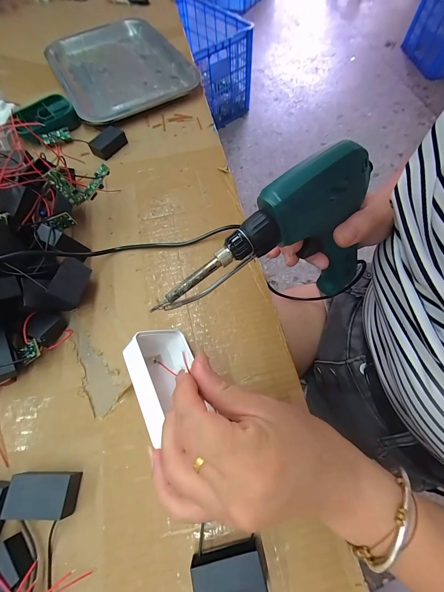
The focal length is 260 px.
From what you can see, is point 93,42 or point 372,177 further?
point 372,177

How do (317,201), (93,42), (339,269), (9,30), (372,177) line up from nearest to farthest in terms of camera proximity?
(317,201) → (339,269) → (93,42) → (9,30) → (372,177)

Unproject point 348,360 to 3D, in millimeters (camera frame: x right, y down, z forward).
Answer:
(168, 85, 338)

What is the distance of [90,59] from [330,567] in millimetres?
811

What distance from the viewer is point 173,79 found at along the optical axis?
18.46 inches

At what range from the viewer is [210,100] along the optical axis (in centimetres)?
164.4

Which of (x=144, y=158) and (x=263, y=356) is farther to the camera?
(x=144, y=158)

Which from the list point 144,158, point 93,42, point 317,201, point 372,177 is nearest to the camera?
point 317,201

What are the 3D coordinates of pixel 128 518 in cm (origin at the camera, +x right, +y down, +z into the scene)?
(-7.3, 17.5, 20.0)

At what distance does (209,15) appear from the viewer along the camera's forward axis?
181.1 centimetres

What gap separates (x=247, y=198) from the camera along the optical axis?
139.9 centimetres

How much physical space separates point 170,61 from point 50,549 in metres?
0.679

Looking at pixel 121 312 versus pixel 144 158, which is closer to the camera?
pixel 121 312

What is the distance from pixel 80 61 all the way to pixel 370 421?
2.633ft

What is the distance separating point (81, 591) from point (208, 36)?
2679 mm

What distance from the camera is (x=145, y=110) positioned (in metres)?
0.406

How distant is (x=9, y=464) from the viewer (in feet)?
0.723

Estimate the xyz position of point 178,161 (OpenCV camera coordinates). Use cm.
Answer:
(-6.3, -19.6, 37.1)

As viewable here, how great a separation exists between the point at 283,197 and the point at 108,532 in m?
0.279

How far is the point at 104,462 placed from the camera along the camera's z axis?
8.53 inches

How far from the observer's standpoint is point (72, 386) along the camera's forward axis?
245mm

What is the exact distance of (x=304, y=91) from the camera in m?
1.951

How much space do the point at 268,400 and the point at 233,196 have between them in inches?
10.42
